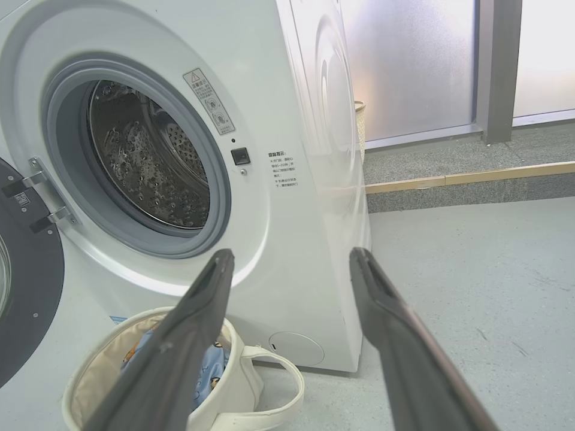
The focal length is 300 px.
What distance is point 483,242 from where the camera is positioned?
2.418 ft

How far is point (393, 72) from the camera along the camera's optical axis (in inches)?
40.13

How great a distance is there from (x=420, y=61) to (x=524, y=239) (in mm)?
656

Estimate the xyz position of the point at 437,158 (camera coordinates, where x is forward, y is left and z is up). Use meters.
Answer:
(0.960, -0.490, 0.185)

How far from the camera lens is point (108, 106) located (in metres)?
0.539

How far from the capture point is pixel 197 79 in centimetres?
33.2

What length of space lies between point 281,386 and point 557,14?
1263 mm

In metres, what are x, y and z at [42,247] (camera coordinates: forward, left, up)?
(0.490, 0.414, -0.054)

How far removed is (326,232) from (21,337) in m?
0.511

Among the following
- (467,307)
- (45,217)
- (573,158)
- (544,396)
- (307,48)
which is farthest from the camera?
(573,158)

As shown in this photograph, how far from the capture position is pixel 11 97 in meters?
0.421

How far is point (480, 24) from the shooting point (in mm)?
876

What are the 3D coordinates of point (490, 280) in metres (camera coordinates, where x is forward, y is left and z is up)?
(0.639, -0.446, -0.144)

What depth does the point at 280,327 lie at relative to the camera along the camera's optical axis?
19.61 inches

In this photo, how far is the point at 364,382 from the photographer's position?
52.4 centimetres

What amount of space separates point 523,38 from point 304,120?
1014 millimetres

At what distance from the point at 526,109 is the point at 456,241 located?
1.999ft

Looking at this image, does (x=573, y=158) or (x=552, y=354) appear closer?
(x=552, y=354)

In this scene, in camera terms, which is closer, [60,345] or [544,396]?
[544,396]

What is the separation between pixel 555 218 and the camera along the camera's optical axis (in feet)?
2.428

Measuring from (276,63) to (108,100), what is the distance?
40.2cm

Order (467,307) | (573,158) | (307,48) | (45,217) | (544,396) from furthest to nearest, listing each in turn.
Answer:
(573,158) → (467,307) → (45,217) → (544,396) → (307,48)

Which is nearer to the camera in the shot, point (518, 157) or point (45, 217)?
point (45, 217)
